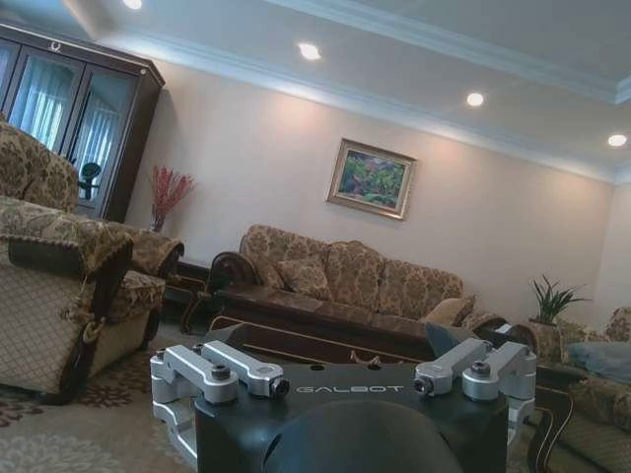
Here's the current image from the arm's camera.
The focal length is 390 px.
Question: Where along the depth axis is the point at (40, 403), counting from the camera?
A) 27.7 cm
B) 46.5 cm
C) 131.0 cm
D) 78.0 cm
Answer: C

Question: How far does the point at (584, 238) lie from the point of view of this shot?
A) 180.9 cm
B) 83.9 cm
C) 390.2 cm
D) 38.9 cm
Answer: C

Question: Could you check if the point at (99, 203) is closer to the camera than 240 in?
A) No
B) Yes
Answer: B

